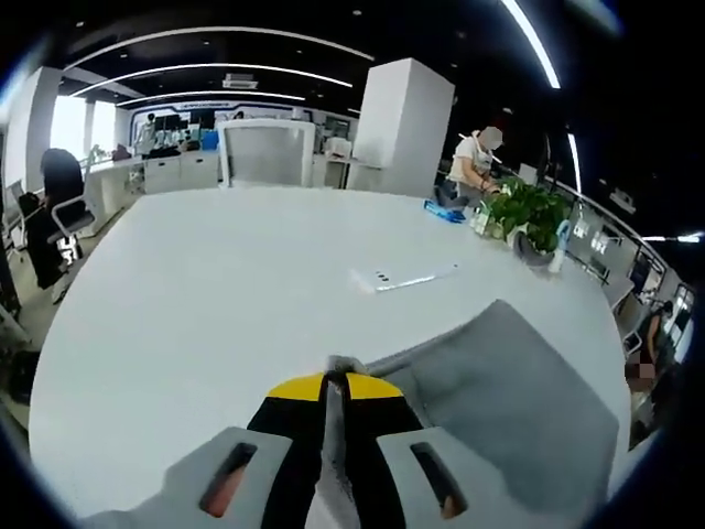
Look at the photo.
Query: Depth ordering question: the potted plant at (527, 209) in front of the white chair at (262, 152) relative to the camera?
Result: Yep.
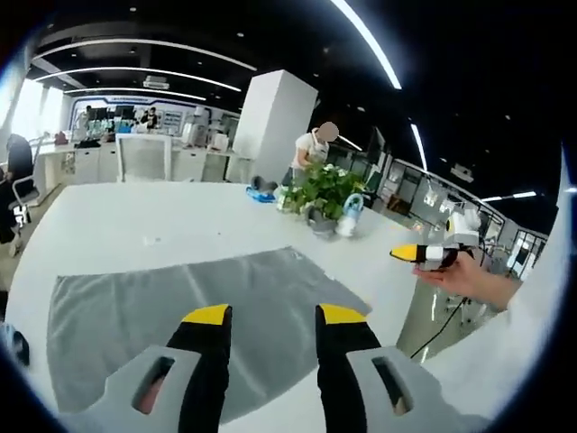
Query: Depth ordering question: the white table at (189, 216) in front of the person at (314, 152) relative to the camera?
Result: Yep.
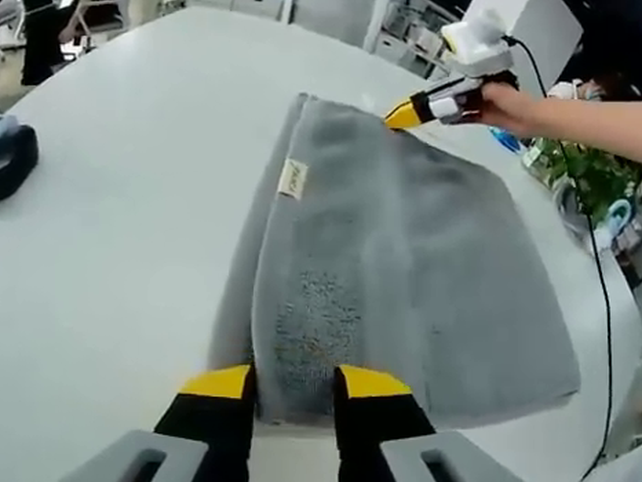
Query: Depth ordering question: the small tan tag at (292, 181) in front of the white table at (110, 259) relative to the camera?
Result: Nope.
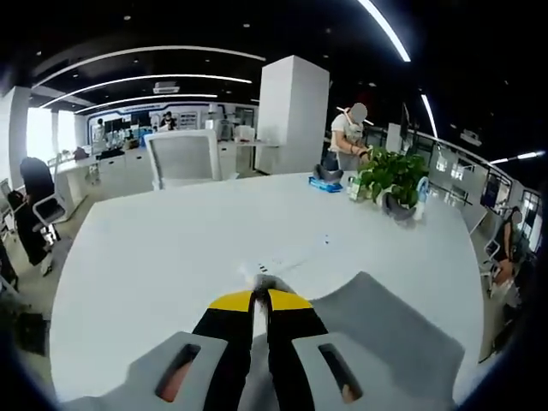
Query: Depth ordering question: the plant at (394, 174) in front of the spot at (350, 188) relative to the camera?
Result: Yep.
